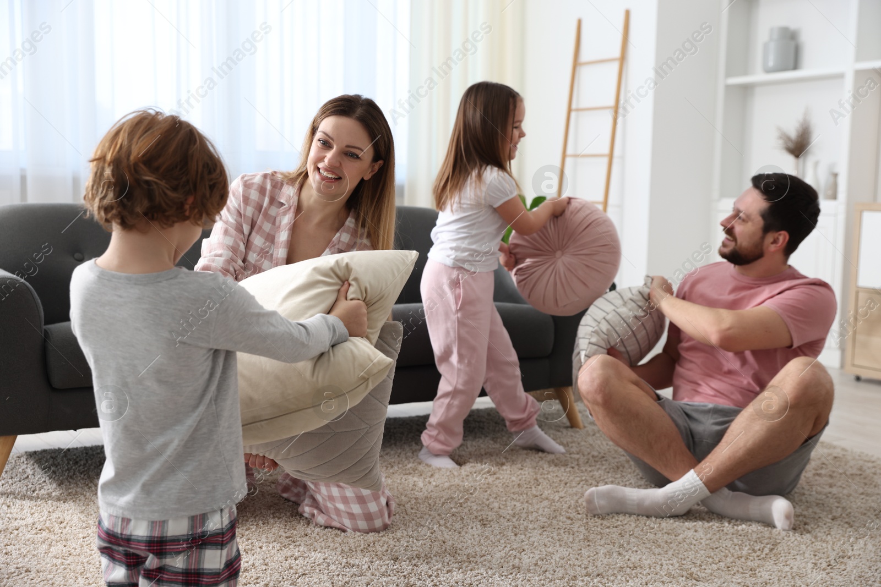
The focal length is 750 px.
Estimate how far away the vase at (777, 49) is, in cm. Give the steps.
Opposite edges: (780, 26), (780, 71)
Physical size: about 24.6 cm
Size in the image = 71 - 26 = 45 px
Distance = focal length * physical size / size in the image = 750 * 24.6 / 45 = 410.0 cm
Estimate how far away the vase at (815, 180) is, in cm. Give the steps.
Opposite edges: (816, 160), (820, 197)
Physical size: about 19.6 cm
Size in the image = sqrt((820 - 816)^2 + (197 - 160)^2) = 37 px
Distance = focal length * physical size / size in the image = 750 * 19.6 / 37 = 397.3 cm
